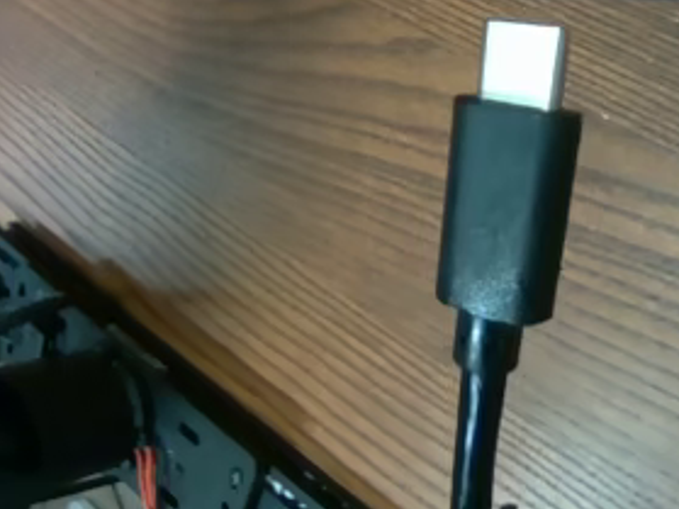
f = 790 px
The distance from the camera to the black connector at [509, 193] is 3.1 in.
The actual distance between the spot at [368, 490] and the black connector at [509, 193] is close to 12.2 in.
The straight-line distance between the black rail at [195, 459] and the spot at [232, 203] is 5.0 in.
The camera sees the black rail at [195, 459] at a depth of 15.7 in.
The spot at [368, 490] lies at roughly 14.4 in from the camera.
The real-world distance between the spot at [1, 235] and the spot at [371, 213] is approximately 10.5 in.
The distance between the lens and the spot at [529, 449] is 12.2 in.
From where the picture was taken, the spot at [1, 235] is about 20.1 in away.
